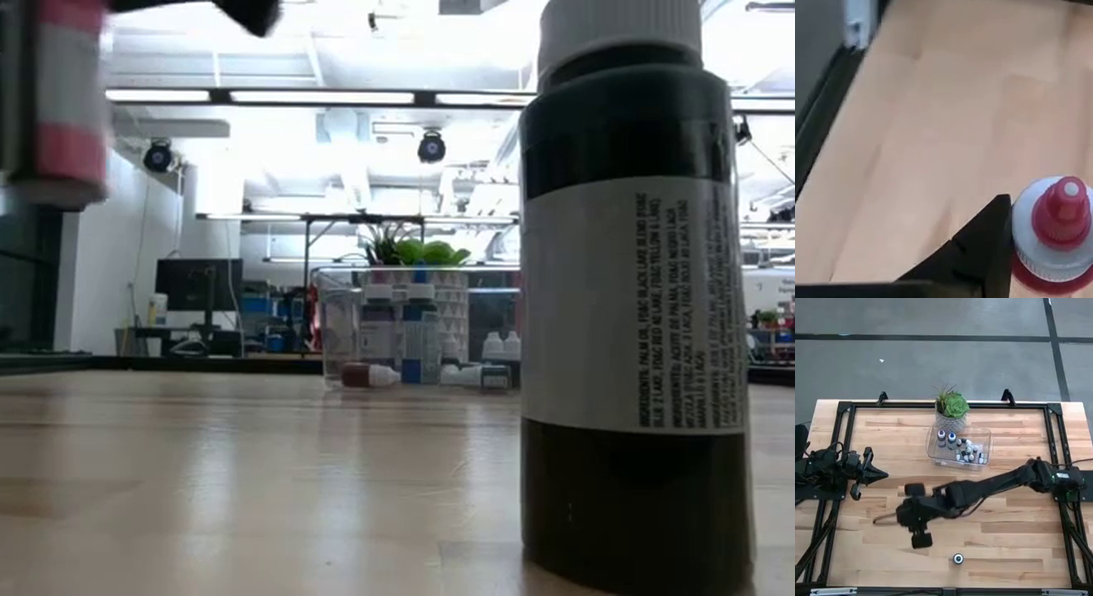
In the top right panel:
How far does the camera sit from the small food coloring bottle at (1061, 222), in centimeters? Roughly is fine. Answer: 8 centimeters
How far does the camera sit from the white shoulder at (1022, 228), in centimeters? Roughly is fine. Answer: 9 centimeters
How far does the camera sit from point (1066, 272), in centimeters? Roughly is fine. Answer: 9 centimeters
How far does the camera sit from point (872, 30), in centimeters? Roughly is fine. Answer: 37 centimeters
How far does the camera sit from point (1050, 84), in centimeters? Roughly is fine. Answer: 32 centimeters
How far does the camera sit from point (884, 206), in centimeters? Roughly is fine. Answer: 30 centimeters
